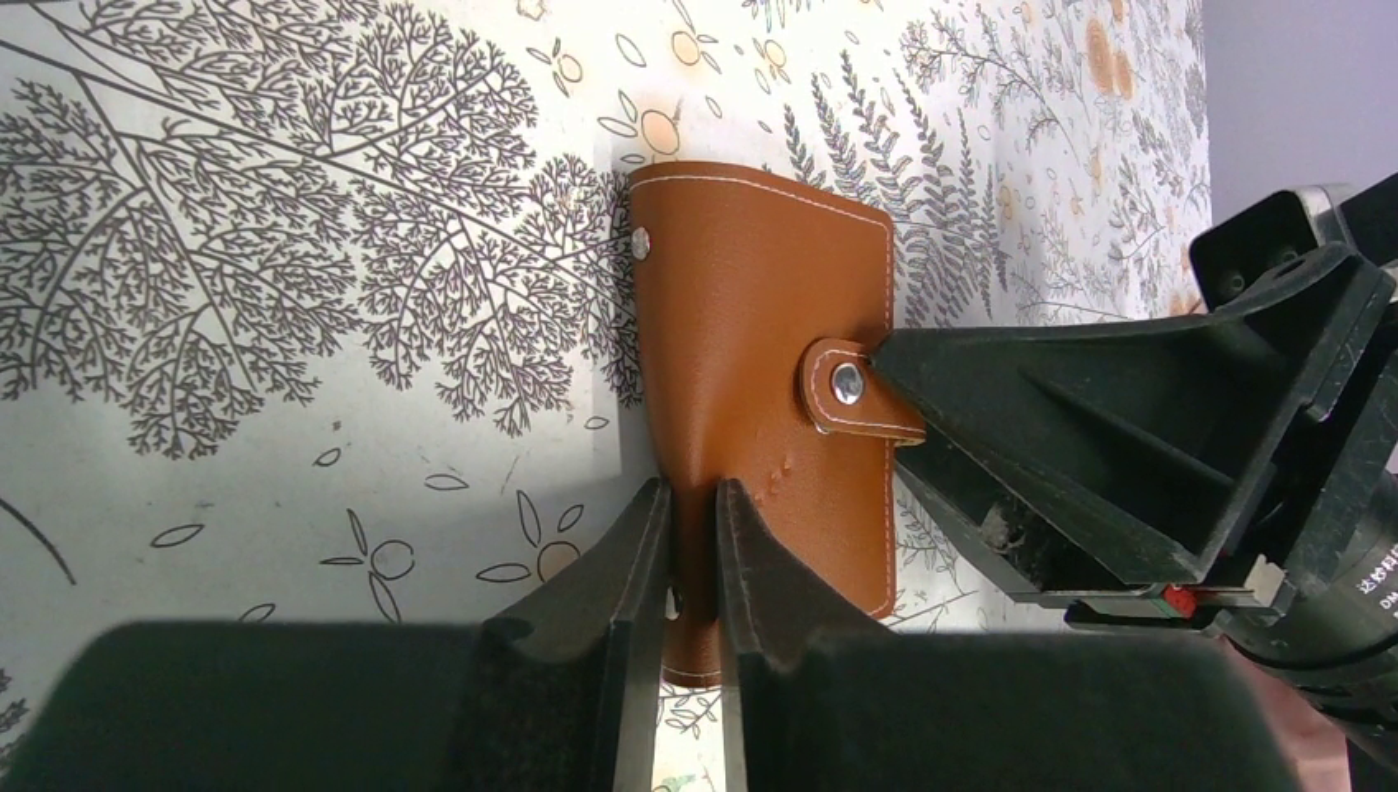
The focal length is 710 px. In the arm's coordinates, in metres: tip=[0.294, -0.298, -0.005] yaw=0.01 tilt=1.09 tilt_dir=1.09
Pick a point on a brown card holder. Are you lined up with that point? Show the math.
Brown card holder: at (764, 268)
Going straight down, the gripper lands at: (665, 489)
Gap right in the image ≈ 0.013 m
Gap up in the image ≈ 0.048 m
Image right, in the arm's axes = (cos(yaw), sin(yaw)) = (cos(0.01), sin(0.01)) = (1.000, 0.010)
Image up, in the arm's axes = (-sin(yaw), cos(yaw)) = (-0.010, 1.000)
Move = gap right × image right + gap up × image up = 0.013 × (1.000, 0.010) + 0.048 × (-0.010, 1.000) = (0.013, 0.048) m
Target = tip + move = (0.294, -0.298) + (0.013, 0.048) = (0.307, -0.250) m
Length of the move = √(0.013² + 0.048²) = 0.050 m
Lined up (within 0.02 m)? 0.050 ≥ 0.02, so no
